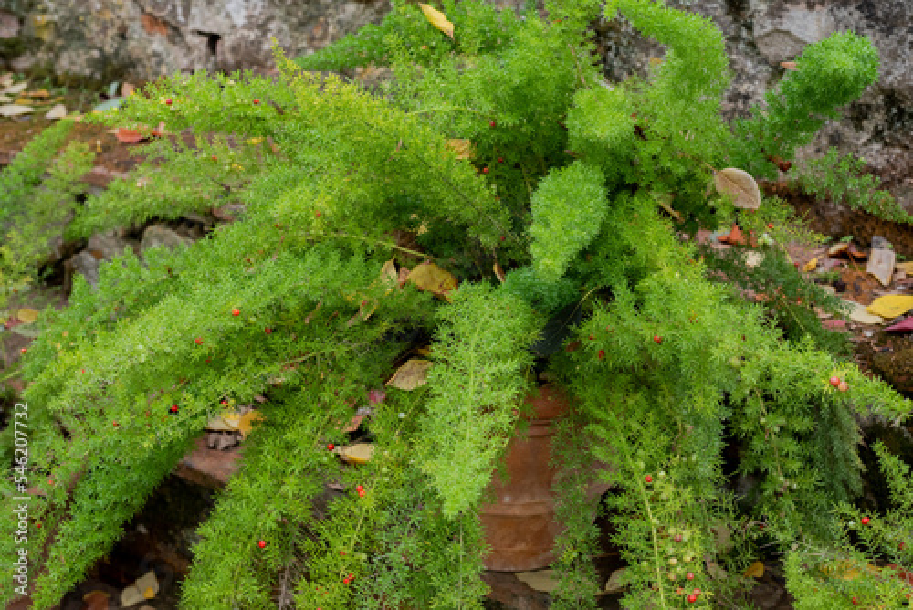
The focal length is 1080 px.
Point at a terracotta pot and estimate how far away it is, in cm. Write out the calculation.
Location: (526, 494)
Opposite edges: (510, 570), (546, 386)
Size in pixels = √((546 - 510)² + (570 - 386)²) = 187 px
Physical size ≈ 18.0 cm
Depth = focal length · physical size / size in pixels = 1080 · 18.0 / 187 = 104.0 cm
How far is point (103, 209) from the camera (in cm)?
128.4
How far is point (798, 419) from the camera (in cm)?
92.0
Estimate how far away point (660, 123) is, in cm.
90.2
